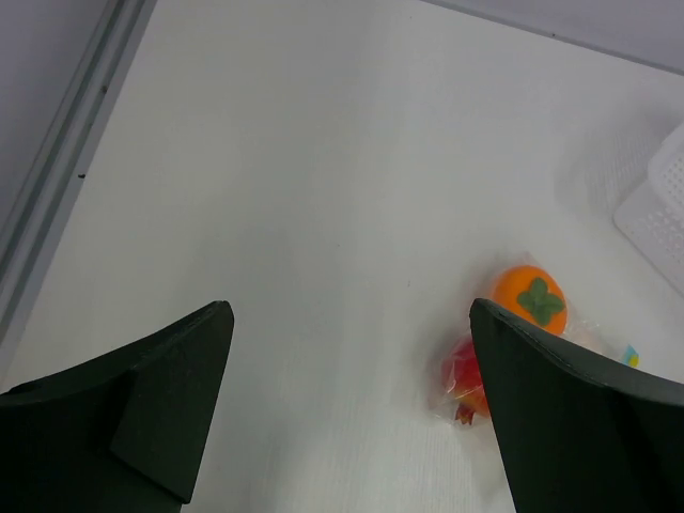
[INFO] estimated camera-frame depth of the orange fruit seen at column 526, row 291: 41.0 centimetres
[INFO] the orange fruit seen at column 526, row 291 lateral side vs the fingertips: Right
